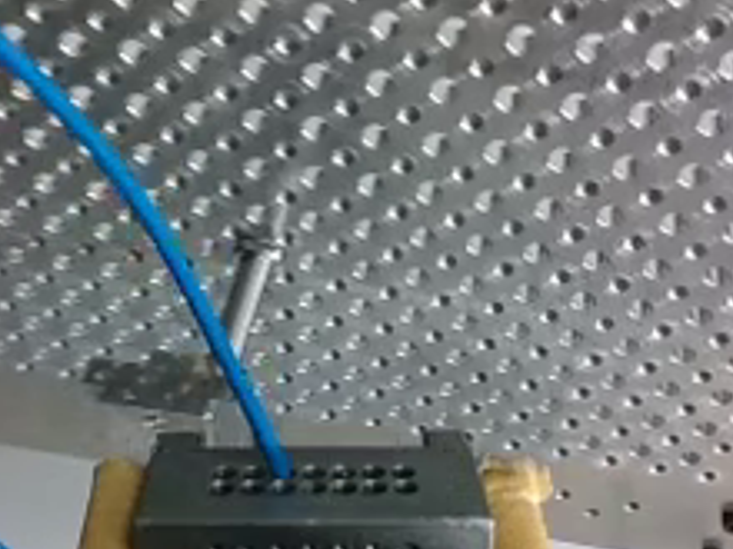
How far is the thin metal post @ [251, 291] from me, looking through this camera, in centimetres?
35.8 cm
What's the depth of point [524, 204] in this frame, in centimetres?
34.2 cm
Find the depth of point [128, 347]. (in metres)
0.425 m
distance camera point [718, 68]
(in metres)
0.299 m
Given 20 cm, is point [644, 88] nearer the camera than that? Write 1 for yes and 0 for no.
0
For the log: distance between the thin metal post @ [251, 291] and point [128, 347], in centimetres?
9.5 cm
